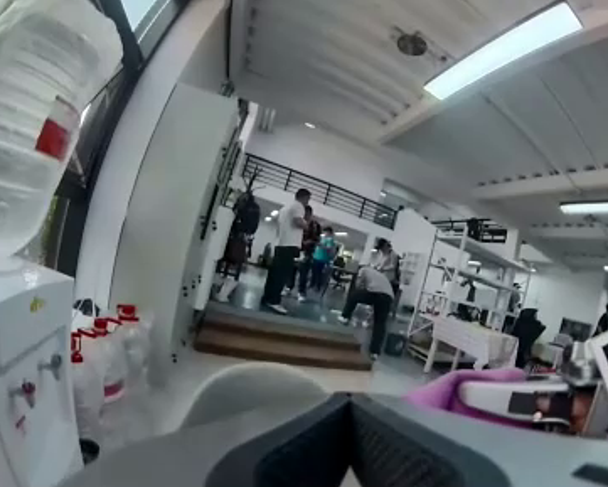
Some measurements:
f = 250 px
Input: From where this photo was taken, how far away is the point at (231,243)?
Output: 320 centimetres
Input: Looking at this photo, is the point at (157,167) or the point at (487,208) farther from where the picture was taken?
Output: The point at (487,208)
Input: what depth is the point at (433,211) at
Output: 444 centimetres
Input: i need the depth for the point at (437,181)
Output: 341 centimetres
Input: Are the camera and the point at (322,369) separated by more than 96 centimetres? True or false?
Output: True
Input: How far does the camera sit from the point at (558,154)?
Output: 196 centimetres
